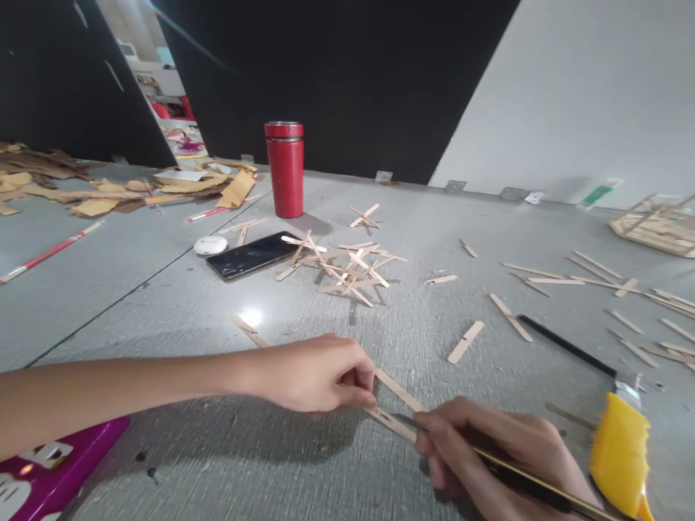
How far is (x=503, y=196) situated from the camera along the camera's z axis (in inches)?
30.14

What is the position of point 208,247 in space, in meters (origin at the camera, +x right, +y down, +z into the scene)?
(-0.237, -0.030, 0.375)

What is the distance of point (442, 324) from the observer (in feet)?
1.083

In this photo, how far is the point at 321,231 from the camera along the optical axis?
48.5 centimetres

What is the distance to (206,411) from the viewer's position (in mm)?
207

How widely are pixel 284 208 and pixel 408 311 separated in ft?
1.197

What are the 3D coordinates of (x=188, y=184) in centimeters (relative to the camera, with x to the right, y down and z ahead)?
(-42.1, -26.7, 57.3)

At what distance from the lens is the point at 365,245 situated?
45.7cm

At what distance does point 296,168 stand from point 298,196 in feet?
0.242

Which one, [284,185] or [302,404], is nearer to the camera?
[302,404]

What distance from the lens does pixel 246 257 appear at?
0.384m

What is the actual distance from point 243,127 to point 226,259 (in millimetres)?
661

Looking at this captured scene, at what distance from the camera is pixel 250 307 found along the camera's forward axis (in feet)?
1.008

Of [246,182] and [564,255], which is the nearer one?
[564,255]

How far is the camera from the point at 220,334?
10.60 inches

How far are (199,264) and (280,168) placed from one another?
0.884ft

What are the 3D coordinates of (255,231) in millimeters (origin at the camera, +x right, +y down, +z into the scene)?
(-188, -78, 456)

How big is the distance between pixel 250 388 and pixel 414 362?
0.623 ft

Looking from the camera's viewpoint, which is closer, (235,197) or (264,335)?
(264,335)

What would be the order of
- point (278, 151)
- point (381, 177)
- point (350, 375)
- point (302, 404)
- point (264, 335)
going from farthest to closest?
point (381, 177) → point (278, 151) → point (264, 335) → point (350, 375) → point (302, 404)

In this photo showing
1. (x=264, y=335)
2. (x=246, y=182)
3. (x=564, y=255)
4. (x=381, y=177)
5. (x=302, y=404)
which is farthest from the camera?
(x=381, y=177)

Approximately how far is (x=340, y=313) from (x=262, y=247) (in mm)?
213

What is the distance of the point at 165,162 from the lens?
0.654 metres
